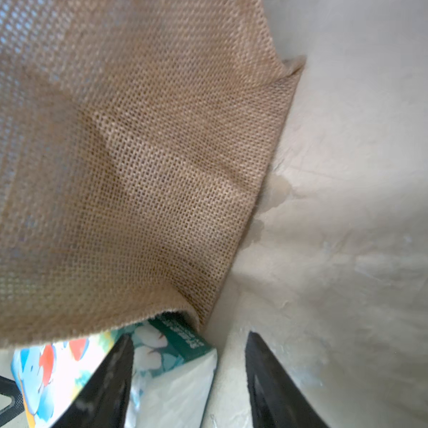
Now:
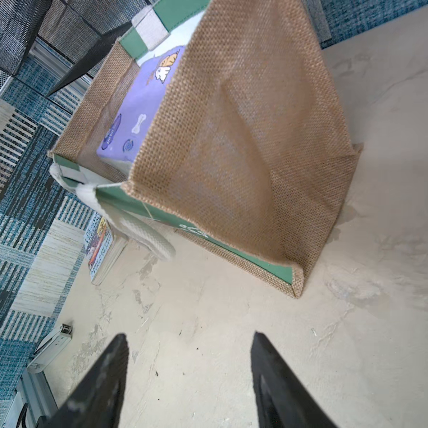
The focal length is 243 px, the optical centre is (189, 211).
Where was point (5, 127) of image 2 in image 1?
out of view
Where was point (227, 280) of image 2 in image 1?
hidden
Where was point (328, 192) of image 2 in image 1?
[240, 154]
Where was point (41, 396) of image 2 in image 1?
out of view
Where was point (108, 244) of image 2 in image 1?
hidden
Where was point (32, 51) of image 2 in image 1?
out of view
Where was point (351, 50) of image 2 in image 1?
out of view
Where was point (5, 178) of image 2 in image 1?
out of view
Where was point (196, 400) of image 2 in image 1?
out of view
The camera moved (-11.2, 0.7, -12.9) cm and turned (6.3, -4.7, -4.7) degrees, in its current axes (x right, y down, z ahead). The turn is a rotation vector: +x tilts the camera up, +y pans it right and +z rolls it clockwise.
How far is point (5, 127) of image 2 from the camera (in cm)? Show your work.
Match in image 1: out of view, so can't triangulate
Estimated depth ≈ 64.1 cm
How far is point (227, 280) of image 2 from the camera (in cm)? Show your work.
Match in image 1: hidden, so can't triangulate
Estimated depth ≈ 34.3 cm
